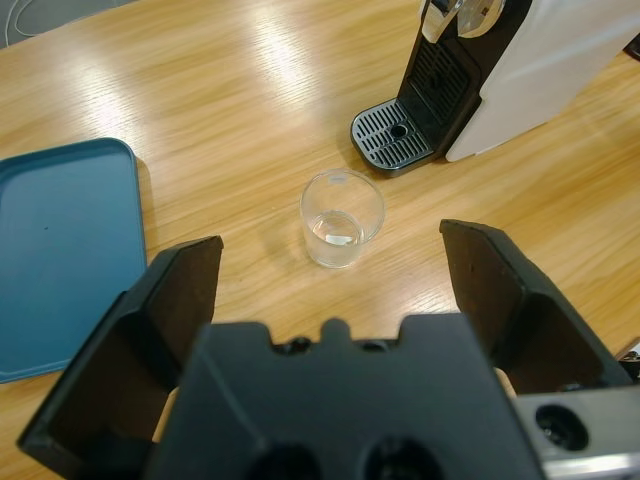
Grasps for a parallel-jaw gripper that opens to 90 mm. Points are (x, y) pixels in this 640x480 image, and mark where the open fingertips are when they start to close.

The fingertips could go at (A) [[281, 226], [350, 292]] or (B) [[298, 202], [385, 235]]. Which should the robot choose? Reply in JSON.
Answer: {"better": "B", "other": "slips"}

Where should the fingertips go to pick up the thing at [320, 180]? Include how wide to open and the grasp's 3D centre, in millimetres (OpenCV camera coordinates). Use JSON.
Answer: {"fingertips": [[298, 197], [391, 222]], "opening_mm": 90, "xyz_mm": [17, -46, 277]}

